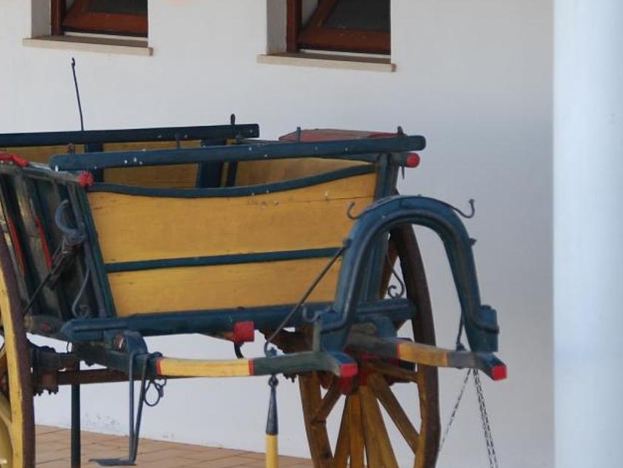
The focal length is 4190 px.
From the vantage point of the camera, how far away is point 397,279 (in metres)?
15.5

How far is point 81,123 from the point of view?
1619 centimetres

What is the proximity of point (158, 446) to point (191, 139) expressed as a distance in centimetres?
424

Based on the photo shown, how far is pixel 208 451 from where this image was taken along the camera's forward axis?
18752 mm

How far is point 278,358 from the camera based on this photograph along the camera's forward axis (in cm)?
1196

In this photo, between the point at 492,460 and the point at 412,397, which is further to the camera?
the point at 412,397

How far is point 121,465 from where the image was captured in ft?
43.4

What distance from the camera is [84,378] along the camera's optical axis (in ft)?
44.3

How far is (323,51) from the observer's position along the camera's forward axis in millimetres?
18018

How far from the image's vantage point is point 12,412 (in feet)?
43.2

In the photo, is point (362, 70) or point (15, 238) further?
point (362, 70)

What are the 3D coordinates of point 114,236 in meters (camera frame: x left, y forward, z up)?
(0.59, 12.54, -0.01)

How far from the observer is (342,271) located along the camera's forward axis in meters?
12.3

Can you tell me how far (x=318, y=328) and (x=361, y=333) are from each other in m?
0.96

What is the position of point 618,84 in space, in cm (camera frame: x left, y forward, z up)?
(-88, 1209, 43)

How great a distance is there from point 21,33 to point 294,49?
1.90 meters

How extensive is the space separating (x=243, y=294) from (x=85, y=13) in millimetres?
6837

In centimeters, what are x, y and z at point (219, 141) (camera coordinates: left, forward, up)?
(33, 1513, 33)

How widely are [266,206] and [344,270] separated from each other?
2.31 feet

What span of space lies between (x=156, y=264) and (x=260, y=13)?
5.40 metres

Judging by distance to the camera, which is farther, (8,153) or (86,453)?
(86,453)
